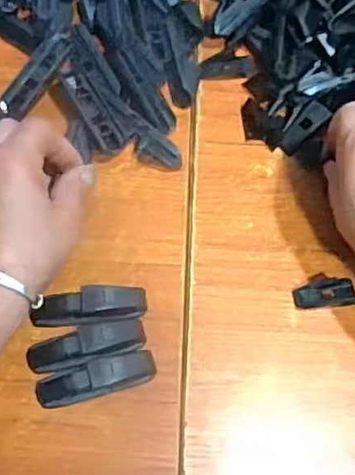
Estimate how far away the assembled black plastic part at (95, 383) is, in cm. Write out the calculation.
Edge pixels: (36, 397), (154, 361)
Real size ≈ 7.9 cm
Size in pixels = √((154 − 36)² + (397 − 361)²) = 123 px
Focal length ≈ 610 px
Distance from the camera = focal length × real size ÷ size in pixels = 610 × 7.9 ÷ 123 = 39.2 cm
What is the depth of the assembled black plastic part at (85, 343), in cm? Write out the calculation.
Edge pixels: (27, 361), (142, 327)
Real size ≈ 7.7 cm
Size in pixels = √((142 − 27)² + (361 − 327)²) = 120 px
Distance from the camera = focal length × real size ÷ size in pixels = 610 × 7.7 ÷ 120 = 39.1 cm
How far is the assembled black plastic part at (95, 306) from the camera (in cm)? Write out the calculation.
Edge pixels: (30, 314), (146, 298)
Real size ≈ 7.7 cm
Size in pixels = √((146 − 30)² + (314 − 298)²) = 117 px
Distance from the camera = focal length × real size ÷ size in pixels = 610 × 7.7 ÷ 117 = 40.1 cm
